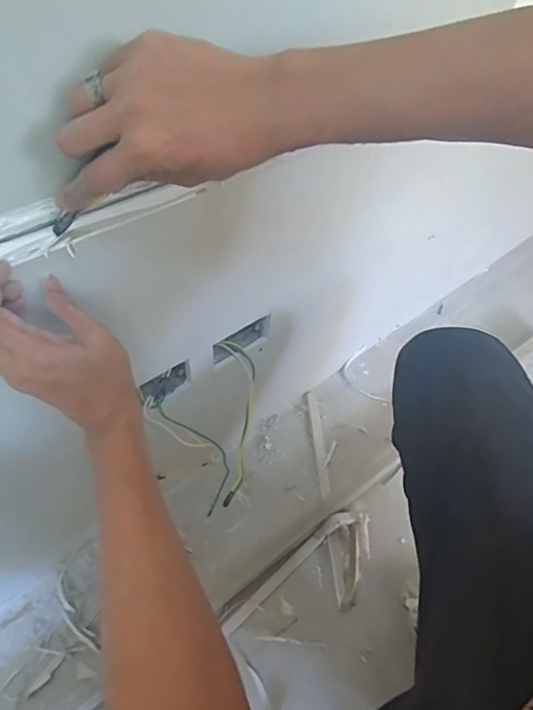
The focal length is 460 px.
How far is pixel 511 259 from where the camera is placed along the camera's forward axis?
1201mm

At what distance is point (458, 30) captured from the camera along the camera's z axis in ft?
0.940

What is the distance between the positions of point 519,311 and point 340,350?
0.477 meters

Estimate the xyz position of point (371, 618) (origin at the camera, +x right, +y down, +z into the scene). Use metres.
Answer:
(0.165, 0.413, 0.721)

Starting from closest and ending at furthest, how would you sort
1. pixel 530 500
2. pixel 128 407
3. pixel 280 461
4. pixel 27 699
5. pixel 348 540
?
1. pixel 128 407
2. pixel 530 500
3. pixel 27 699
4. pixel 348 540
5. pixel 280 461

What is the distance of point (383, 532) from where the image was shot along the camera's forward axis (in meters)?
0.801

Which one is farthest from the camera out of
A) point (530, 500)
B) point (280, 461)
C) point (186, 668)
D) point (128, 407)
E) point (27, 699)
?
point (280, 461)

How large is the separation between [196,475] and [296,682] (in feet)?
1.104

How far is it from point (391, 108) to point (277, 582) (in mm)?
699

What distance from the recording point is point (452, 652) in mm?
422

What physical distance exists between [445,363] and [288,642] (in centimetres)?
48.8

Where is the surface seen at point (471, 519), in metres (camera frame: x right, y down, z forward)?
(0.218, 0.175, 0.489)

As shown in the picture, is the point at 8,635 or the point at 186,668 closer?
the point at 186,668

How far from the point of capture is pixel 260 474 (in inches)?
33.53

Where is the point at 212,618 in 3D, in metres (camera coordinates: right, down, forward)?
(-0.039, 0.190, 0.331)

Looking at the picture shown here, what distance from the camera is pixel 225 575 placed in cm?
68.4

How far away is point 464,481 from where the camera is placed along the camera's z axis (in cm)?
50.6

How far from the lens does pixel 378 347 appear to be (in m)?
1.048

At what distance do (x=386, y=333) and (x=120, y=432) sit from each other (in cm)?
78.9

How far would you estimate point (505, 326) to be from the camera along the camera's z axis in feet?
3.638

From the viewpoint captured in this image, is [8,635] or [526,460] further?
[8,635]

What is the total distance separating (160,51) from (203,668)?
38.9 centimetres

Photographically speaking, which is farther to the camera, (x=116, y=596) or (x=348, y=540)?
(x=348, y=540)
